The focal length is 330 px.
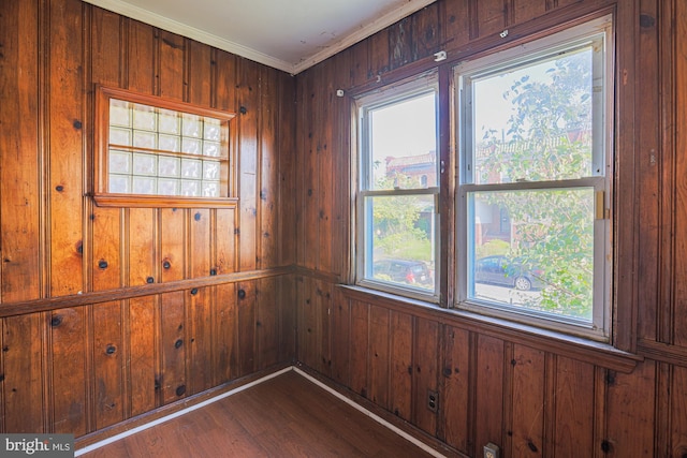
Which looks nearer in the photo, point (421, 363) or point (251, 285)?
point (421, 363)

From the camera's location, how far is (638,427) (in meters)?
1.31

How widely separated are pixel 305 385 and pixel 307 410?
0.34 metres

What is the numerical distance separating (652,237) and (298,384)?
98.1 inches

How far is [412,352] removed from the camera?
2.09m

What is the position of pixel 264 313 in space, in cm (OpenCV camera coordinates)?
(-68, 74, 288)

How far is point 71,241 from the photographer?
1972 mm

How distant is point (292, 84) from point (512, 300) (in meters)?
2.49

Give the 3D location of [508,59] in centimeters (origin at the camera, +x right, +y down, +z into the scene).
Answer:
(84, -86, 169)

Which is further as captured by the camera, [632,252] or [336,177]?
[336,177]

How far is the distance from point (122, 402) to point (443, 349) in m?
2.08

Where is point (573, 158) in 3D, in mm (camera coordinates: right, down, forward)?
(1043, -321, 1503)

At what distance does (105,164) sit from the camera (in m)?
2.05

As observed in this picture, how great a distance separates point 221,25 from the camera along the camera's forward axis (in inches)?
90.2

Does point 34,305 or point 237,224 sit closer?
point 34,305

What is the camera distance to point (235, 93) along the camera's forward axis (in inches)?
103

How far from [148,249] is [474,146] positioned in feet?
7.15

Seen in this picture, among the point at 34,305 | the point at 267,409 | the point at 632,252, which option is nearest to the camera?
the point at 632,252

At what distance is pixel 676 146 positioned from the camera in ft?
4.00

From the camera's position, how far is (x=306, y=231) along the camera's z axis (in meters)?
2.94

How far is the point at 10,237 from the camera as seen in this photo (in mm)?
1799

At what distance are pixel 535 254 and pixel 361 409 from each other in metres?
1.61

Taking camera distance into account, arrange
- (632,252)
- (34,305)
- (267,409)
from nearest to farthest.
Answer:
(632,252), (34,305), (267,409)
